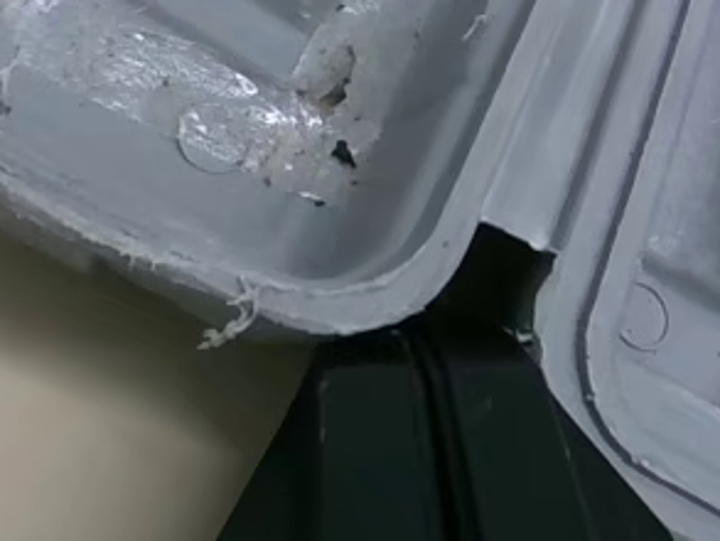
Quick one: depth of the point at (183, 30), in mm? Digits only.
99
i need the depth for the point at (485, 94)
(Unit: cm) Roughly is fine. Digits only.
9
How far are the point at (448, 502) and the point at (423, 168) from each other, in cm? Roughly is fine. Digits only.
4
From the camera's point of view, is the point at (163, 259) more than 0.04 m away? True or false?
True
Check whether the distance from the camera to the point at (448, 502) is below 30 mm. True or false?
False
